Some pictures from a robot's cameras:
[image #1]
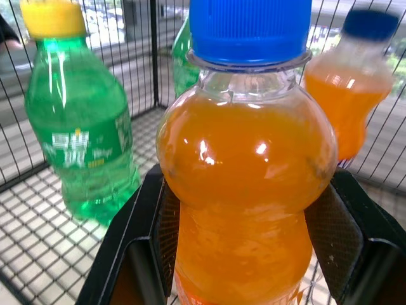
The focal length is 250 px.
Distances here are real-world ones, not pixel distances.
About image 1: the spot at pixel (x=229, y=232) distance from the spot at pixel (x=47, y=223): 20 centimeters
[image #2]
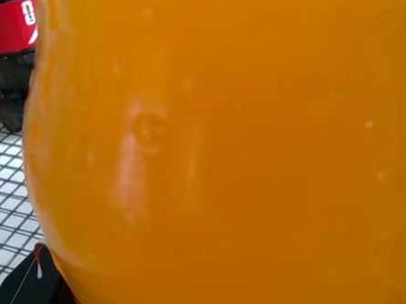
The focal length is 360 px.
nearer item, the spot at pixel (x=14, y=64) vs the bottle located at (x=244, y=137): The bottle located at (x=244, y=137)
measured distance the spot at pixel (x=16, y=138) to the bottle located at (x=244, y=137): 28 centimeters
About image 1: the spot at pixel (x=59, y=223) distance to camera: 22 centimeters
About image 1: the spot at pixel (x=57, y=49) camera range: 14 centimeters
